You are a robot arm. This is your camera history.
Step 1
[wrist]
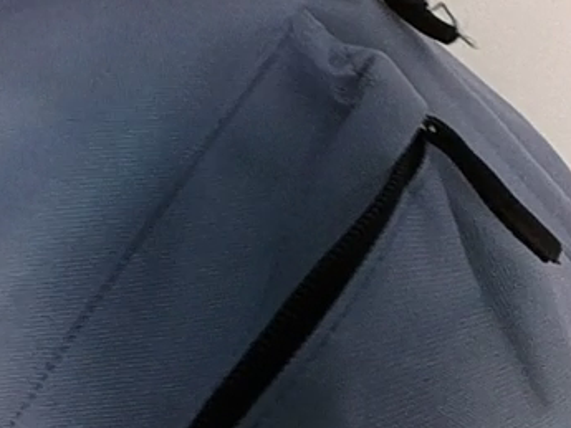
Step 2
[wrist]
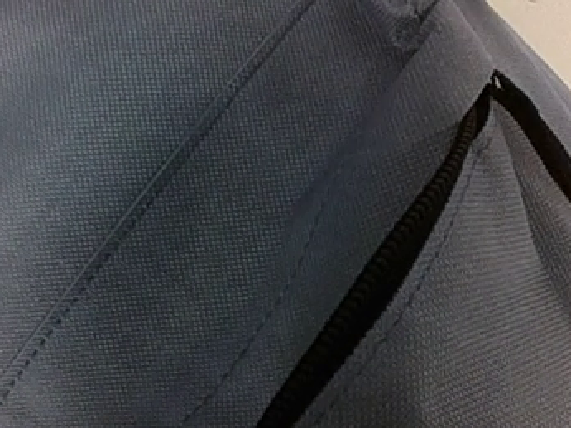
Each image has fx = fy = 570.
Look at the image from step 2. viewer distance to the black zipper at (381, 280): 10.3 cm
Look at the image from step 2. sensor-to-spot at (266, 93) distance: 13.4 cm
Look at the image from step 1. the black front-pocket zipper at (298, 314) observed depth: 10.9 cm
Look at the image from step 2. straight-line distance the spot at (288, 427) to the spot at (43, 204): 7.4 cm
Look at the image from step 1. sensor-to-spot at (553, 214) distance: 19.3 cm
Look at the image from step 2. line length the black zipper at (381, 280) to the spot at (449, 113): 3.5 cm
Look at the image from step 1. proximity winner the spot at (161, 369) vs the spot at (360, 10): The spot at (161, 369)
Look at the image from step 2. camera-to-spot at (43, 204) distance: 12.3 cm
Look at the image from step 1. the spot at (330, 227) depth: 12.7 cm
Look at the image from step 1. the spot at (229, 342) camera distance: 13.7 cm
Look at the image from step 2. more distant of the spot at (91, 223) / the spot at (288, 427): The spot at (91, 223)
